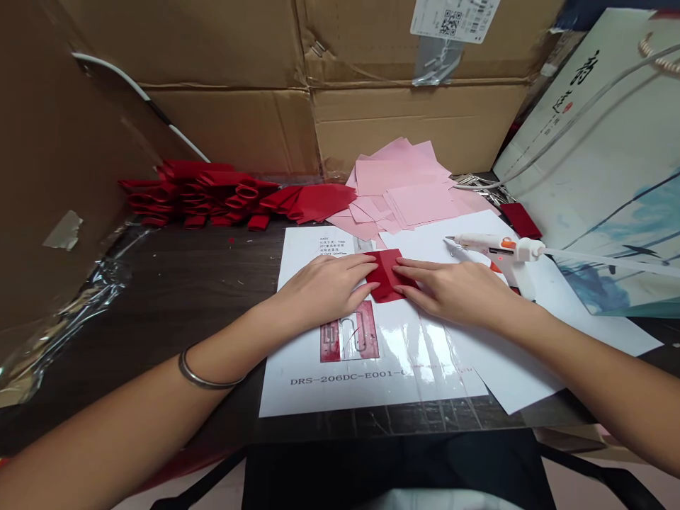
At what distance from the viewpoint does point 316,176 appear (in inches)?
16.02

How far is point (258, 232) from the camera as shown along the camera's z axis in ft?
1.205

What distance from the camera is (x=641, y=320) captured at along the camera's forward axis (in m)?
0.234

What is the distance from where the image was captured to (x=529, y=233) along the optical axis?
1.059 feet

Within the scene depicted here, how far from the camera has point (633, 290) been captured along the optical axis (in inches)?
8.04

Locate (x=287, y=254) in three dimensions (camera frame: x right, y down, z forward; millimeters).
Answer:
(-73, 0, 333)

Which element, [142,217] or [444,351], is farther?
[142,217]

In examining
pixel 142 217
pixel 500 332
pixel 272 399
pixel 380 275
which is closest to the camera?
pixel 500 332

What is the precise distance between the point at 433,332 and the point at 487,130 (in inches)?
18.31

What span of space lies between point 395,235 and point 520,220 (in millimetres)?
213

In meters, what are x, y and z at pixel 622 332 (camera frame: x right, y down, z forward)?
(0.320, 0.117, 0.226)

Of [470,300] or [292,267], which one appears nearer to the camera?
[470,300]

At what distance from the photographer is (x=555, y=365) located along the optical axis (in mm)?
175

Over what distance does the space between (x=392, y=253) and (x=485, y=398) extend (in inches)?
8.94

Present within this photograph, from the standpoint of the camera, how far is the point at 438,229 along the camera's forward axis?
1.125ft

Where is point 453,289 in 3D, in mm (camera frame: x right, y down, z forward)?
(111, 45, 211)

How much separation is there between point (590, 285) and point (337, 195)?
0.376 metres

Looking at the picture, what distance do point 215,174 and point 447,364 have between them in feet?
1.574

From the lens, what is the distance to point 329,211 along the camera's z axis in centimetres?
36.9

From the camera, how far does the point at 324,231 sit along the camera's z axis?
360mm

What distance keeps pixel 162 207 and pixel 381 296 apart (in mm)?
363

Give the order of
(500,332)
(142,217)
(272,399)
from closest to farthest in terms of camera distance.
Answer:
(500,332)
(272,399)
(142,217)

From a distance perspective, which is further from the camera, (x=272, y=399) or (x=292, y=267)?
(x=292, y=267)
